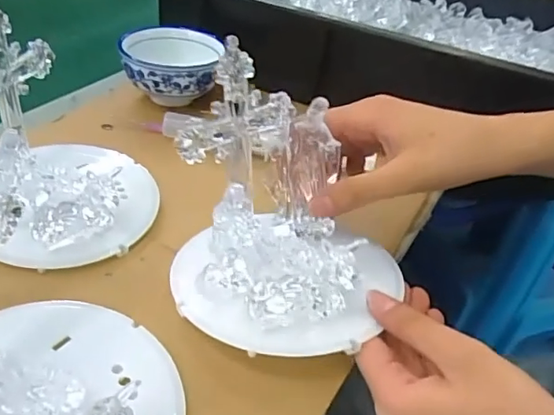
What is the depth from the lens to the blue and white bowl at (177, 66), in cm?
50.4
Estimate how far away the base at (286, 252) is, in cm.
28.4
